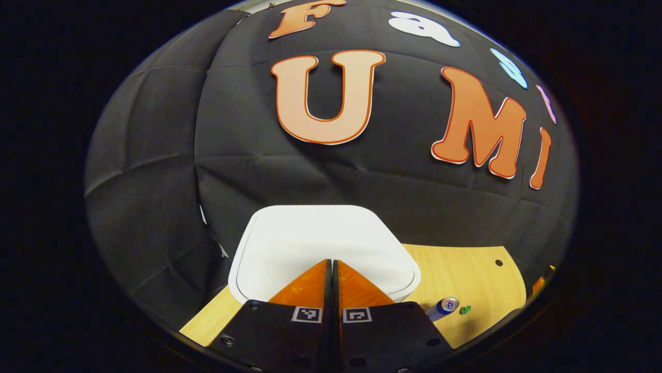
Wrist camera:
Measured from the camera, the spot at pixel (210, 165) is 0.533 m away.
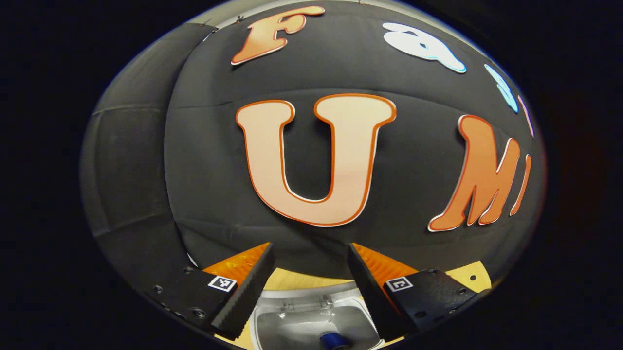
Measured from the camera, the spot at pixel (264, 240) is 0.441 m away.
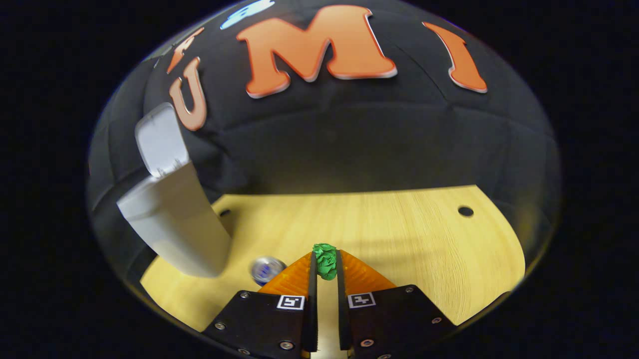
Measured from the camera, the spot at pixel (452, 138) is 0.336 m away.
